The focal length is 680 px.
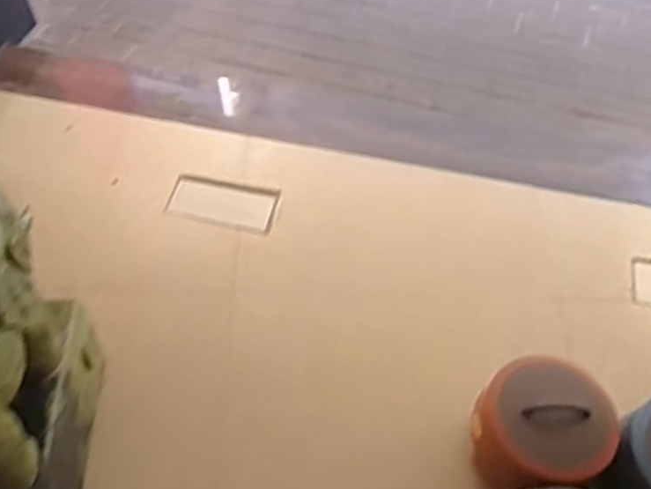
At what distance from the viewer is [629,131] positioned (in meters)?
2.119

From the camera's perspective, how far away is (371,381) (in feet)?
5.763

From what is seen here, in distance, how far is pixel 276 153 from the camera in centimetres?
196.5

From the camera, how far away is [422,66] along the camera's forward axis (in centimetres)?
229.4

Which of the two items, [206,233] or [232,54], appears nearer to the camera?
[206,233]

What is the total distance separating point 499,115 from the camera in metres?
2.188

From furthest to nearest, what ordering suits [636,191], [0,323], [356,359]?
[636,191] > [356,359] > [0,323]

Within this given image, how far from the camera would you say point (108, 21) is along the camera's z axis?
246.3 cm

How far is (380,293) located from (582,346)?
0.496 meters

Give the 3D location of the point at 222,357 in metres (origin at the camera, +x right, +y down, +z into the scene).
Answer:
(-0.252, 0.271, 1.657)

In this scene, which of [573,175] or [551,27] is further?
[551,27]

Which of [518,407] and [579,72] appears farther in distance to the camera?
[579,72]

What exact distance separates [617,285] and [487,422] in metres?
0.598

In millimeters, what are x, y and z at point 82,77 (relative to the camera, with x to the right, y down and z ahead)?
(-845, -577, 2254)

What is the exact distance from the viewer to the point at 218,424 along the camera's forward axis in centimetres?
158.5

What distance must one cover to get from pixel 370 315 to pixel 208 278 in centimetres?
43.4

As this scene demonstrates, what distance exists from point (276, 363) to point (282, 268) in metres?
0.245

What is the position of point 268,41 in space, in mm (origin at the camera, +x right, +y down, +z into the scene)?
(-211, -748, 2443)

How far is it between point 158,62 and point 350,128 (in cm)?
75.7

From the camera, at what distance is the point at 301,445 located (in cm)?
166.3

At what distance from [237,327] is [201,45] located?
1.195 metres

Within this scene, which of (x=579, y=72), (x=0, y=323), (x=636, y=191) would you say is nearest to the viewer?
(x=0, y=323)

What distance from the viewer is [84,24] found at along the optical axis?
2419mm
